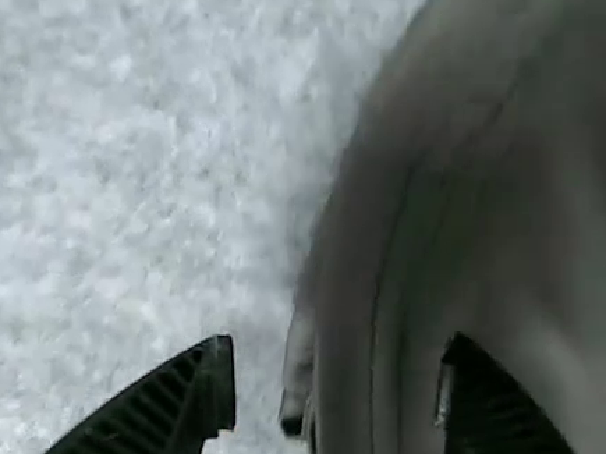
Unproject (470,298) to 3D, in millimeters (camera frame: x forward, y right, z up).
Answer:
(133, 34, -15)

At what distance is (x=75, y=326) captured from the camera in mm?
140

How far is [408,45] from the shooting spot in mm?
106

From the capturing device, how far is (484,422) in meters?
0.101

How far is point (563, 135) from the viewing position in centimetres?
11.9

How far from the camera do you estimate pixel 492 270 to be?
13.0 centimetres

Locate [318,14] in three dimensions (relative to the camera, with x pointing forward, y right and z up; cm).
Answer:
(10.2, 0.2, 3.3)

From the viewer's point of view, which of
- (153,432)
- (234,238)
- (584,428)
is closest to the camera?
(153,432)

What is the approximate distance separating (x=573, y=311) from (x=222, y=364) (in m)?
0.074

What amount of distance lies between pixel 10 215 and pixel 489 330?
0.332 feet

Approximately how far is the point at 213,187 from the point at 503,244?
5.8cm

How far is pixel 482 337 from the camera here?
0.449ft

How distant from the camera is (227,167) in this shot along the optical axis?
11.7 cm

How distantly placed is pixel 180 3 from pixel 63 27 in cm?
2.0

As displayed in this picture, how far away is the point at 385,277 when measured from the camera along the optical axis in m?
0.127

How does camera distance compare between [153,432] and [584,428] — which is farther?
[584,428]

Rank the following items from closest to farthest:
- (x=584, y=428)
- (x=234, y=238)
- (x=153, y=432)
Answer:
1. (x=153, y=432)
2. (x=234, y=238)
3. (x=584, y=428)

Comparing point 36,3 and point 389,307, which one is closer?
point 36,3

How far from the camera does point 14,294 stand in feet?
0.440

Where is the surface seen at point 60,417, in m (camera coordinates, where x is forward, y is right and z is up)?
(0.158, -0.063, -0.049)

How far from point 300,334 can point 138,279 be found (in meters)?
0.037

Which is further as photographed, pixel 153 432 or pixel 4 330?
pixel 4 330
